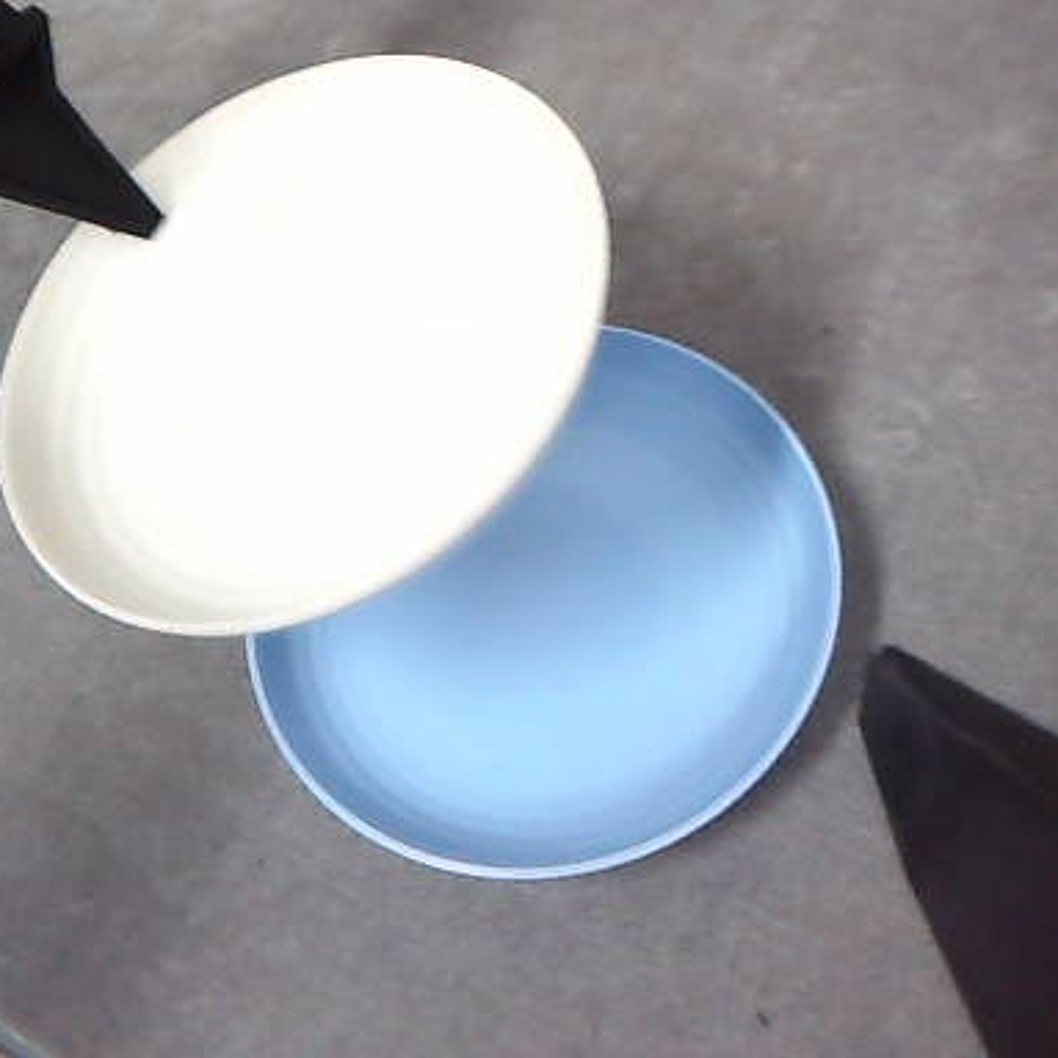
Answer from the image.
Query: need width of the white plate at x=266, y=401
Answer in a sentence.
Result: That'd be about 19.4 centimetres.
